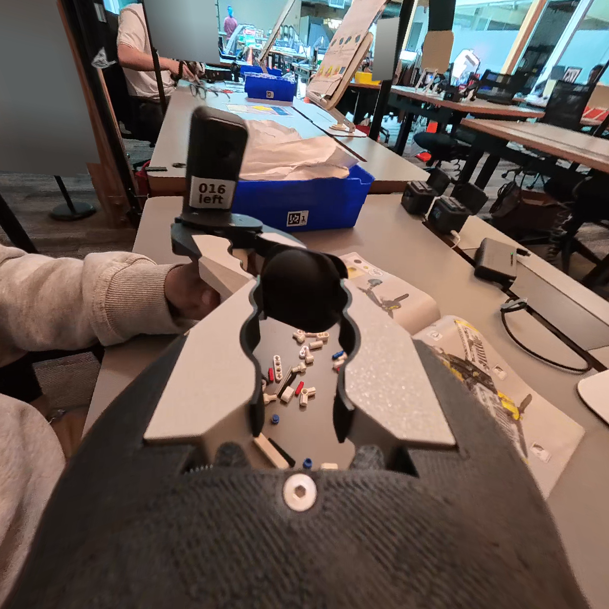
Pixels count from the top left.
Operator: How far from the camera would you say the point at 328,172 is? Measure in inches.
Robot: 18.2 in
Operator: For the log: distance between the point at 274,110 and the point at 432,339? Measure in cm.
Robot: 140.0 cm
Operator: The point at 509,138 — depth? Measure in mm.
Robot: 1600 mm
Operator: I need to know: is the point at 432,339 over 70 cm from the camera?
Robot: no
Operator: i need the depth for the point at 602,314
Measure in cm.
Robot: 44.5 cm
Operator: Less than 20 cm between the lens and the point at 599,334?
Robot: no
